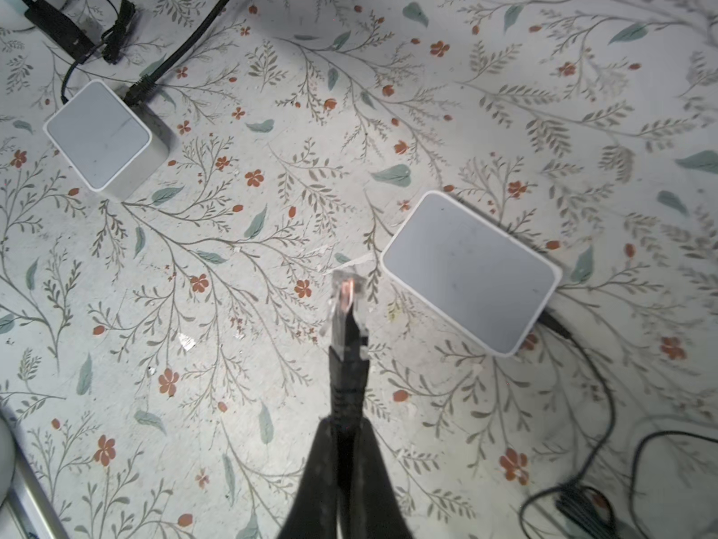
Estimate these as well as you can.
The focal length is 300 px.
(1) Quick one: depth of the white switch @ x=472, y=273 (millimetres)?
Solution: 207 millimetres
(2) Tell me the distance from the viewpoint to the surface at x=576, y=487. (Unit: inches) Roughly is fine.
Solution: 8 inches
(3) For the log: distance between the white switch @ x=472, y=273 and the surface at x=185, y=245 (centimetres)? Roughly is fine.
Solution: 23 centimetres
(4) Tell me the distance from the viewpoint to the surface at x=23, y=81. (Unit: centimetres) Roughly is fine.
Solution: 31 centimetres
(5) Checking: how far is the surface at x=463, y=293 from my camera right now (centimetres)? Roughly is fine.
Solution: 20 centimetres
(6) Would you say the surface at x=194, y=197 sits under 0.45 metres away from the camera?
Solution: yes
